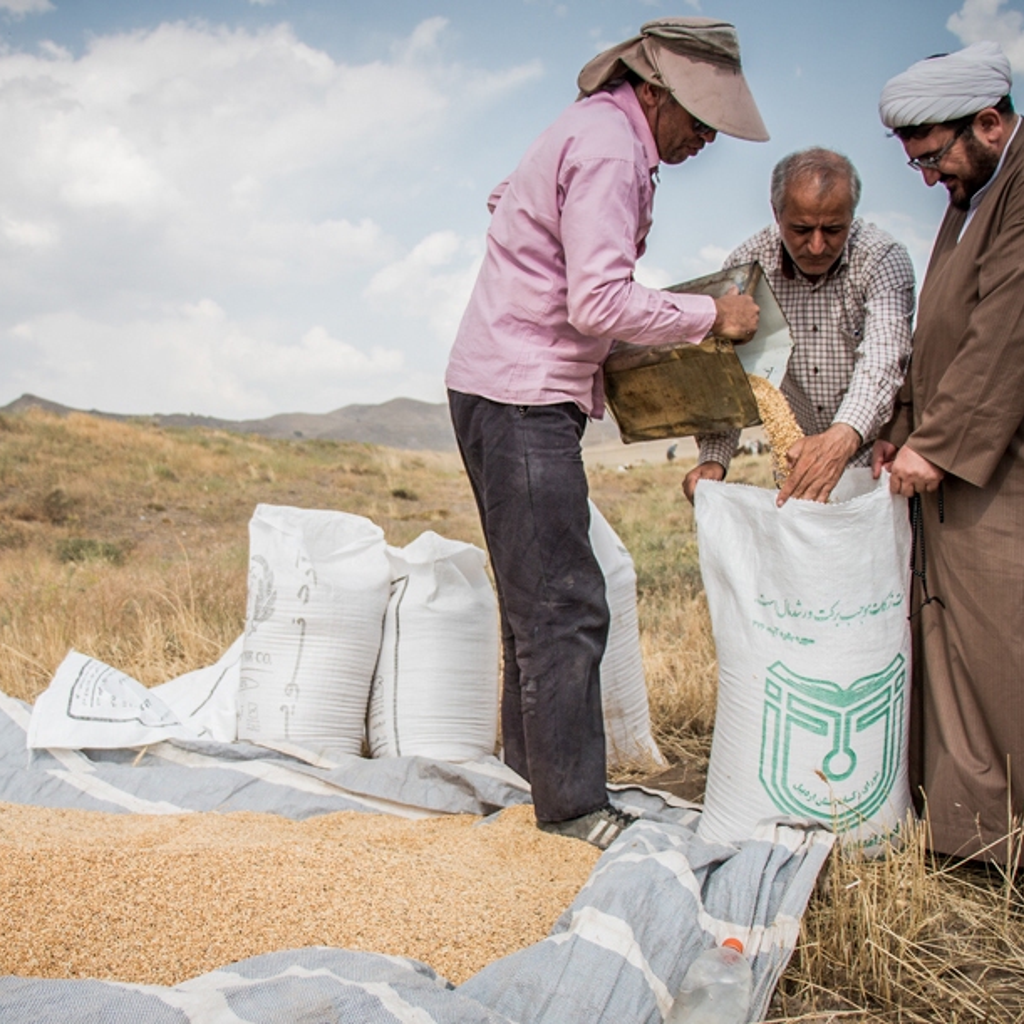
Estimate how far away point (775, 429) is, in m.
2.10
